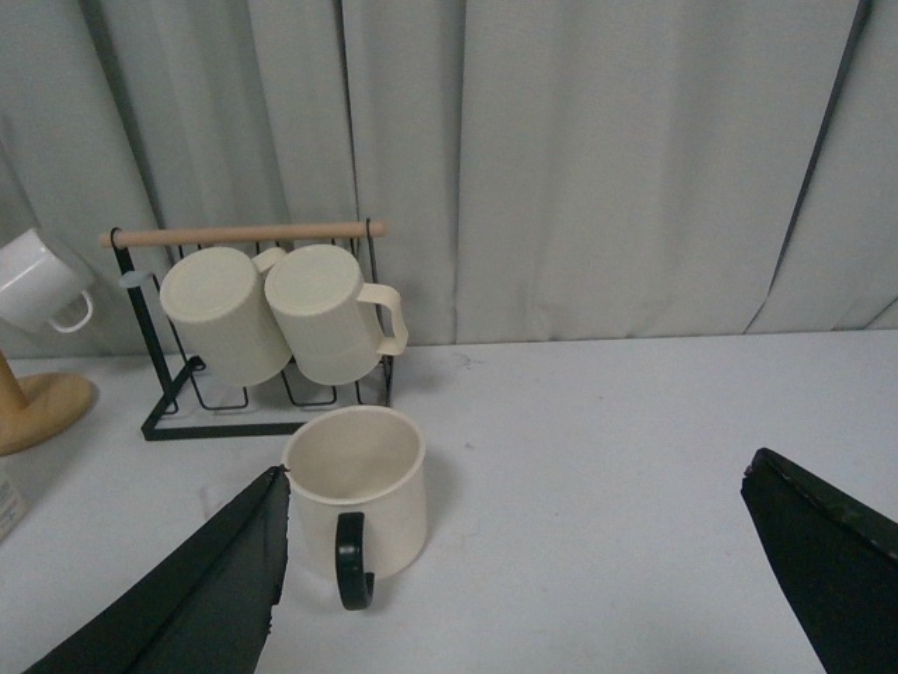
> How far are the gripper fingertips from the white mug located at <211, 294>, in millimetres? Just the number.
379
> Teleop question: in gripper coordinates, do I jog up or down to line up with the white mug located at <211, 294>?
down
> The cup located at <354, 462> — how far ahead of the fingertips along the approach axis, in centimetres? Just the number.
25.5
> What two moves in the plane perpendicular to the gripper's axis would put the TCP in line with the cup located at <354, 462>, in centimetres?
left 8.3 / down 22.9
